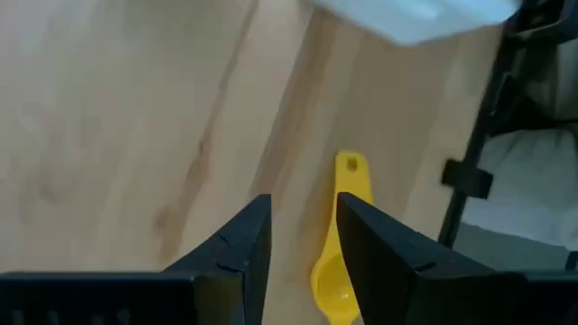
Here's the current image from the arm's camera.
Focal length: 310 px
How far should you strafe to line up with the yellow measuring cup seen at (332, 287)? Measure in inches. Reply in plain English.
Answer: Roughly 1.5 inches to the right for the yellow measuring cup seen at (332, 287).
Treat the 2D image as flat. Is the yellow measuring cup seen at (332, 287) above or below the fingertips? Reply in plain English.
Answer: The yellow measuring cup seen at (332, 287) appears below the fingertips in the 2D image.
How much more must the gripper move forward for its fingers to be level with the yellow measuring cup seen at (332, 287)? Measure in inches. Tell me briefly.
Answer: Still 4.1 inches.
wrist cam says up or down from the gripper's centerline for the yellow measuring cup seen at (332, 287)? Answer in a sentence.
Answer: Nudge it down.
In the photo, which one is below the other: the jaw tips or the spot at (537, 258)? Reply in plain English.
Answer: The spot at (537, 258) appears below the jaw tips in the photo.
